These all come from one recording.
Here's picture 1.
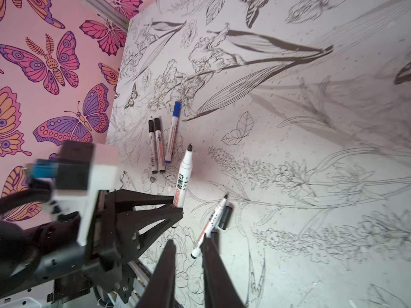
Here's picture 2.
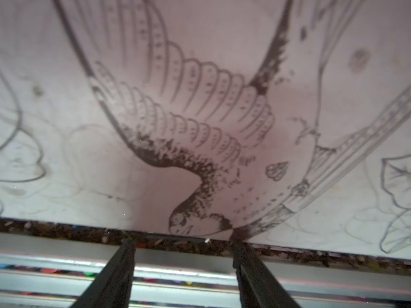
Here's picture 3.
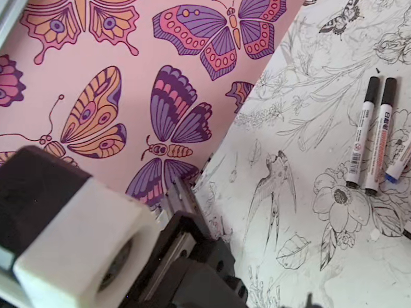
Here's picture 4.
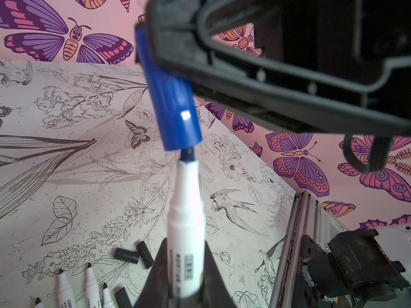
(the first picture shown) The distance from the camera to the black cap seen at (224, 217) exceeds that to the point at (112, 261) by 12.9 centimeters.
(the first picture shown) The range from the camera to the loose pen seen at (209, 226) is 30.2 centimeters.
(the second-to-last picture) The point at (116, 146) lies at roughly 73.7 centimeters from the camera.
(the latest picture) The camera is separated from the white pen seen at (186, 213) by 5.8 centimeters.
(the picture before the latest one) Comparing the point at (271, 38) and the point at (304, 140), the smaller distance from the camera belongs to the point at (304, 140).
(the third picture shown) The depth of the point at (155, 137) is 74.9 centimeters.
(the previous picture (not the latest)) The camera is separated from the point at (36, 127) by 68.7 centimeters.
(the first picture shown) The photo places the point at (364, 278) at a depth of 20.4 centimeters.
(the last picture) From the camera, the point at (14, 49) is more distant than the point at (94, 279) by 14.4 centimeters.
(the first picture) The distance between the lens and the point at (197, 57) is 39.3 centimeters.
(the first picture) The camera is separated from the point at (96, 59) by 62.2 centimeters.
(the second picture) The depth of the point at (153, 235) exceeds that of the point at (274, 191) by 3.1 centimeters.
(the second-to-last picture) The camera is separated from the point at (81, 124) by 70.4 centimeters.
